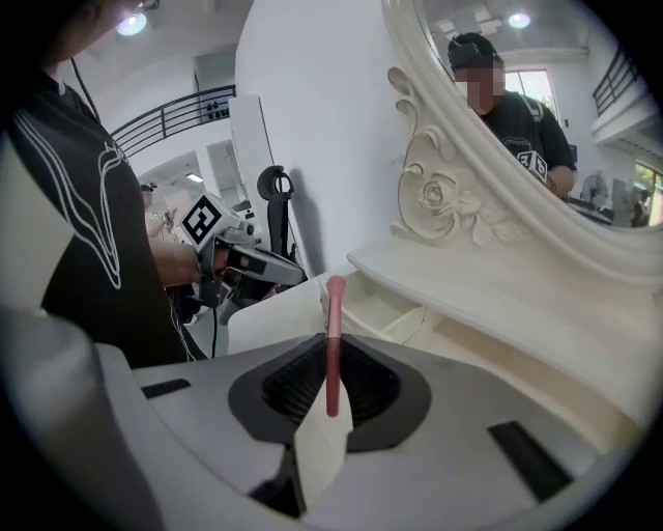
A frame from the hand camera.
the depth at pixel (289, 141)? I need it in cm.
72.6 centimeters
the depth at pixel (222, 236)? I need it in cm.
18.0 centimeters
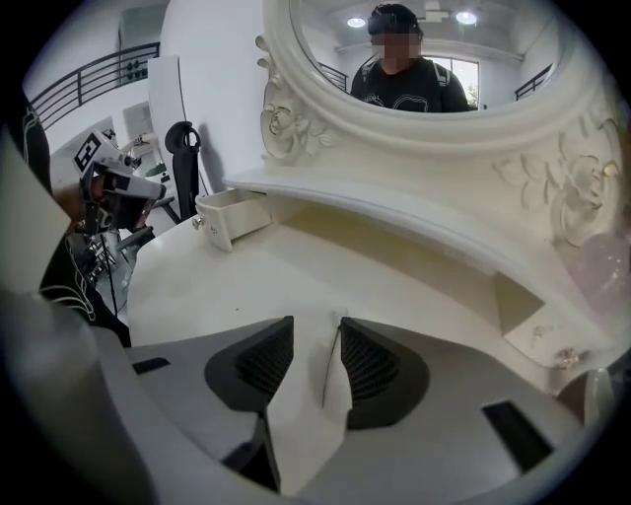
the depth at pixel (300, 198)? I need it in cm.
17.7 centimeters
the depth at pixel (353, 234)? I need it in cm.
25.1 centimeters
